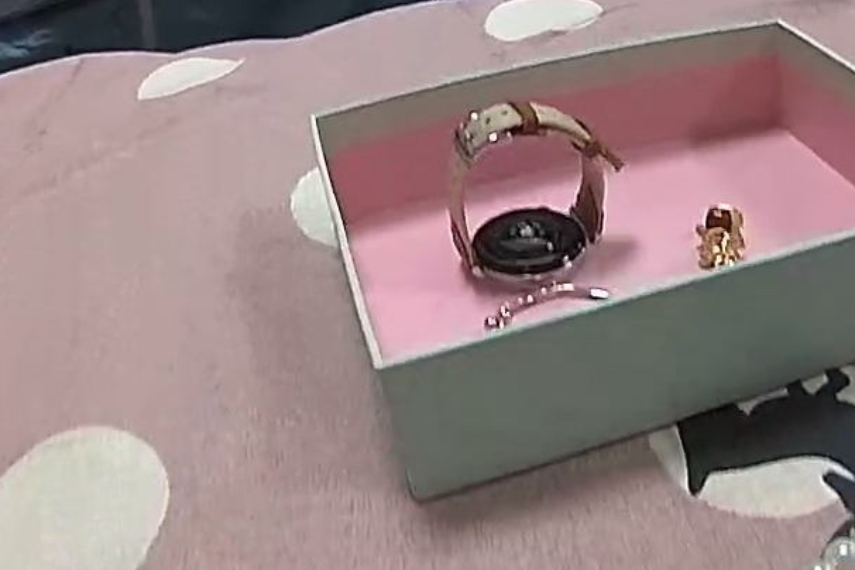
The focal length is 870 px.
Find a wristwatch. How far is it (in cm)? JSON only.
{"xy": [522, 246], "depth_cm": 29.2}
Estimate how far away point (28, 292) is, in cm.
30.1
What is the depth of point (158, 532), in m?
0.21
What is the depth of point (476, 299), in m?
0.29
